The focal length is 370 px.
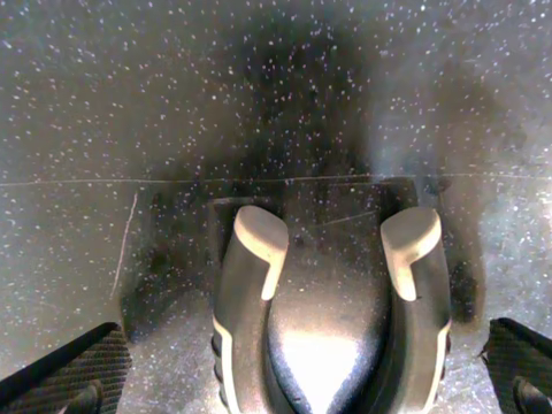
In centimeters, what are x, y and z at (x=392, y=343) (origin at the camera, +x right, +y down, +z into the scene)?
(3.0, 3.5, 9.3)

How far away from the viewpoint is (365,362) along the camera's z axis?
0.104 metres

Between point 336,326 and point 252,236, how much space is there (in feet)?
0.130

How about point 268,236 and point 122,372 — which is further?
point 122,372

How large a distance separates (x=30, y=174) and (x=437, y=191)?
0.306 ft

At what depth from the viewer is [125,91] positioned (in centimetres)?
8.0

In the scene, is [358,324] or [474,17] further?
[358,324]

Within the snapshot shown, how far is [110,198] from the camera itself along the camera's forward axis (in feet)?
0.288

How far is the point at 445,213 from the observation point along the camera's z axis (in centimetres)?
8.8

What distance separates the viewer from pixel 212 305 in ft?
0.320

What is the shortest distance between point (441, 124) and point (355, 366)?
0.069 meters

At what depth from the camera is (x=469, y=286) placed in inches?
3.75

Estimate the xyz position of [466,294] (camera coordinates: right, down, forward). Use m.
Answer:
(0.051, 0.023, 0.096)

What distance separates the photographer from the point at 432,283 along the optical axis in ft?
0.259

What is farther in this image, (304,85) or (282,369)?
(282,369)

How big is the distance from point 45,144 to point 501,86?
10.0cm

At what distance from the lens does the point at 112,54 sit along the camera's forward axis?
7.7 centimetres

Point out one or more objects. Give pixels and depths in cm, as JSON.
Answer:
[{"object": "thin scratch", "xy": [64, 181], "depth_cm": 8.7}]
